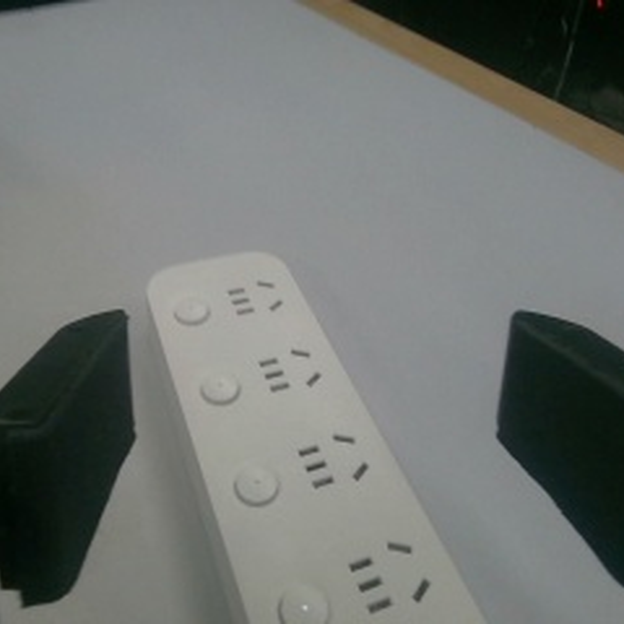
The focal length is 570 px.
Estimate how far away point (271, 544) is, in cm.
18.0
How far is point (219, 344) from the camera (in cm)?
23.4
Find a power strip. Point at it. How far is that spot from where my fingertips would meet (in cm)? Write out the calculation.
Where the fingertips would meet: at (298, 344), depth ≈ 11.2 cm
Power strip: at (328, 549), depth ≈ 18.0 cm
Ahead = object depth - fingertip depth = 18.0 - 11.2 = 6.8 cm
Right of the fingertips ≈ 1.5 cm
Down from the fingertips ≈ 6.9 cm
Distance = √(ahead² + right² + down²) = √(6.8² + 1.5² + 6.9²) = 9.8 cm
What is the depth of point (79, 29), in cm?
51.9
